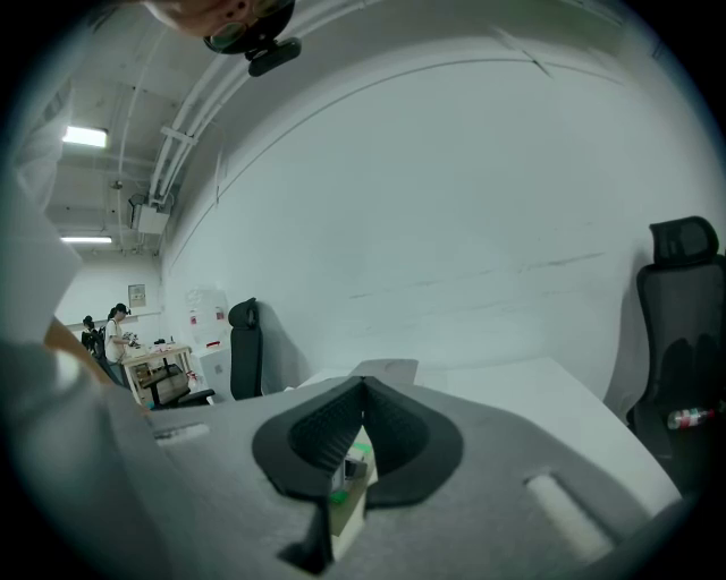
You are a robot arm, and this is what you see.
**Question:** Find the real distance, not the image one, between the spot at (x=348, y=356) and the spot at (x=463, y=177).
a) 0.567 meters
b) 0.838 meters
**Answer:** b

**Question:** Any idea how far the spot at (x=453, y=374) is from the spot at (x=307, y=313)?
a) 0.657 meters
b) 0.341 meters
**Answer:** a

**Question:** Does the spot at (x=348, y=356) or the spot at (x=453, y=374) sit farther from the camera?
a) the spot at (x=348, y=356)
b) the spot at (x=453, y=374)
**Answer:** a

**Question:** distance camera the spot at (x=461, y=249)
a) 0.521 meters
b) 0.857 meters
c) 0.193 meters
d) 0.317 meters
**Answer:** a

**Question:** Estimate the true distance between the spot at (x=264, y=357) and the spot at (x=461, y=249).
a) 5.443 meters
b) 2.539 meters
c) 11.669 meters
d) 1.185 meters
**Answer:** d

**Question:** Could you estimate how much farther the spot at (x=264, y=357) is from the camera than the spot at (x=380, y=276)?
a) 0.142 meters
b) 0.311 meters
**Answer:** b

